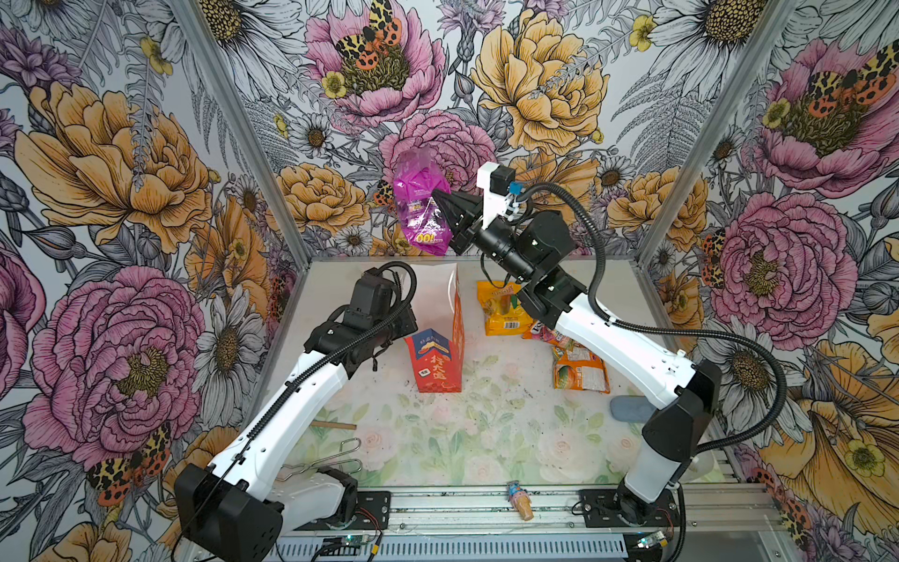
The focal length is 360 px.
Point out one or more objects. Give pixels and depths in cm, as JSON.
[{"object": "aluminium rail frame", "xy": [538, 524], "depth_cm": 74.8}, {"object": "small ice cream toy", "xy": [520, 499], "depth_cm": 74.4}, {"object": "metal wire tongs", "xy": [315, 464], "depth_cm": 81.4}, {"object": "wooden toy mallet", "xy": [316, 423], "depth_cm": 87.4}]
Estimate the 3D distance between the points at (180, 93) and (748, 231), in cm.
129.2
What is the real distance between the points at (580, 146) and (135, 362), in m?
1.094
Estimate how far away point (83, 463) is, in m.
0.536
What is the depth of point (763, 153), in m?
0.787
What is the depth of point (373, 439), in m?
0.852
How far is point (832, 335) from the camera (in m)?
0.647
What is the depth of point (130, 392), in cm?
61.3
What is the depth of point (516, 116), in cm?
90.9
